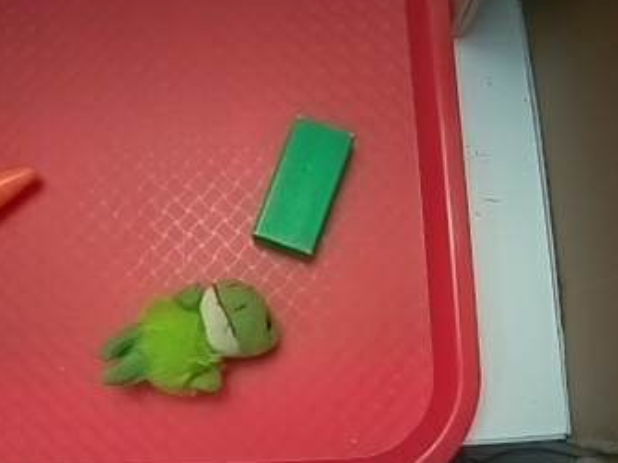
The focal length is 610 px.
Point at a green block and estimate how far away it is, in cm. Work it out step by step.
Pixel: (307, 187)
Opposite edges: (282, 248), (326, 124)
Apparent size = √((326 - 282)² + (248 - 124)²) = 132 px
Physical size ≈ 6.3 cm
Distance from the camera = focal length · physical size / apparent size = 610 · 6.3 / 132 = 29.1 cm
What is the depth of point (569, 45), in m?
0.265
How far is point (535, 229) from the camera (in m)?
0.296
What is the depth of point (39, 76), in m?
0.306
